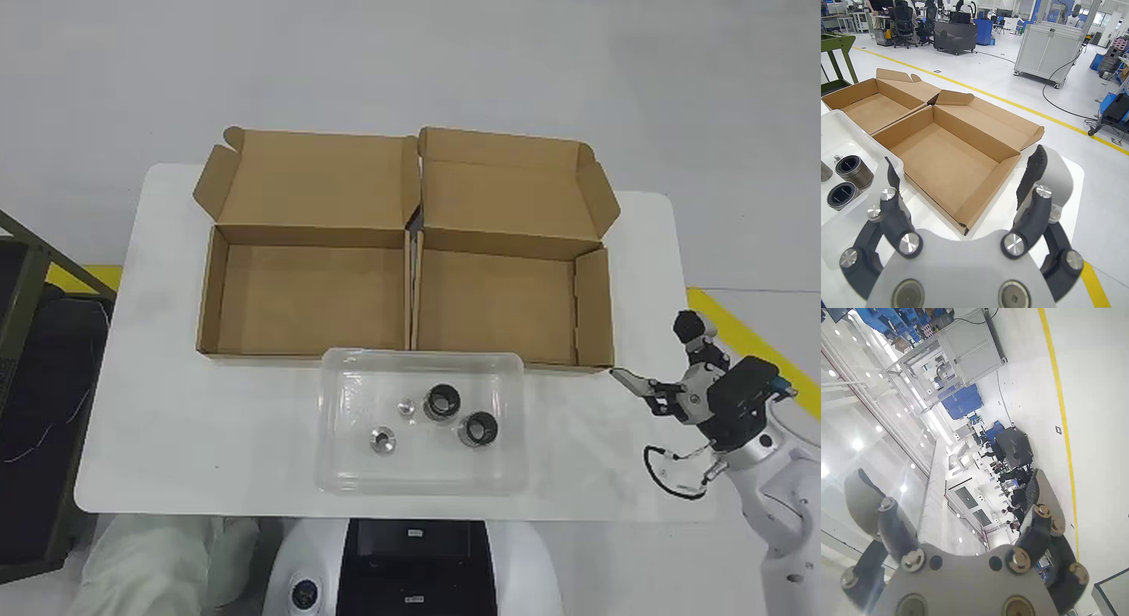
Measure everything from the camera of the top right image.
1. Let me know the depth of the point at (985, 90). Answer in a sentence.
I'd say 7.1 ft.
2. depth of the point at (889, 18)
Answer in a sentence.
It's roughly 10.2 ft from the lens.
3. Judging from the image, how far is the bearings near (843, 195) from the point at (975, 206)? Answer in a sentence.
I'd say 0.9 ft.
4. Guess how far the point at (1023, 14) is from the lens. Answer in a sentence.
The depth is 19.2 ft.
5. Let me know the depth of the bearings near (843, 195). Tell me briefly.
0.8 ft, roughly.
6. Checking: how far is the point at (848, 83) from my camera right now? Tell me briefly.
Somewhere near 3.0 ft.
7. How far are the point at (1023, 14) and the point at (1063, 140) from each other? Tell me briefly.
Looks like 25.3 ft.
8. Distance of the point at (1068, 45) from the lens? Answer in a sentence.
The point at (1068, 45) sits about 6.9 ft away.
